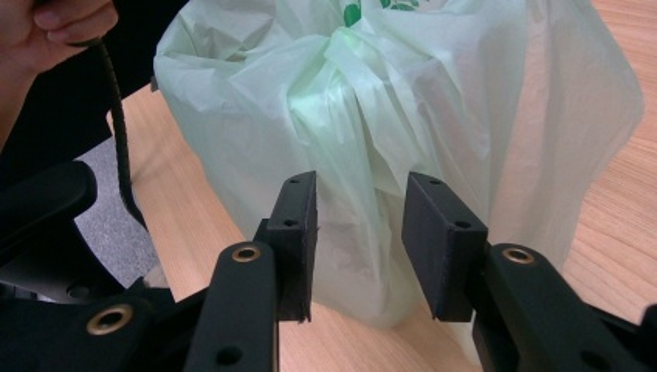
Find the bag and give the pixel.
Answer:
(434,93)

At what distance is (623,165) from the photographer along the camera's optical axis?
0.23 m

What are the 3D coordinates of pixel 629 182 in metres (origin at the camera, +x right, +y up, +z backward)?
(0.201, 0.002, -0.223)

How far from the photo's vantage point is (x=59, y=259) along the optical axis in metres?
0.41

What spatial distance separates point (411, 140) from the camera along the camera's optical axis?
115 mm

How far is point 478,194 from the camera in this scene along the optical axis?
0.13m

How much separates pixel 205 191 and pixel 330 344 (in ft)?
0.63

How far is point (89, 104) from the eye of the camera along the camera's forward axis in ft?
4.01

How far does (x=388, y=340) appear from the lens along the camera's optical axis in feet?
0.67

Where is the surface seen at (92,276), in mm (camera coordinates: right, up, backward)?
(-318, -123, -451)

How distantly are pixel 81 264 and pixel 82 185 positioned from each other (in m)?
0.12

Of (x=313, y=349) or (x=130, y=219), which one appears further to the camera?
(x=130, y=219)

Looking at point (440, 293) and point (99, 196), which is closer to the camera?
point (440, 293)

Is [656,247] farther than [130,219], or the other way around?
[130,219]

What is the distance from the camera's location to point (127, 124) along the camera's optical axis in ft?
1.47

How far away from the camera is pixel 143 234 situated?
3.969ft

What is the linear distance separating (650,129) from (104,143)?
1.65 metres

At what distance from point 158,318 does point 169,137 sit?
0.39 metres
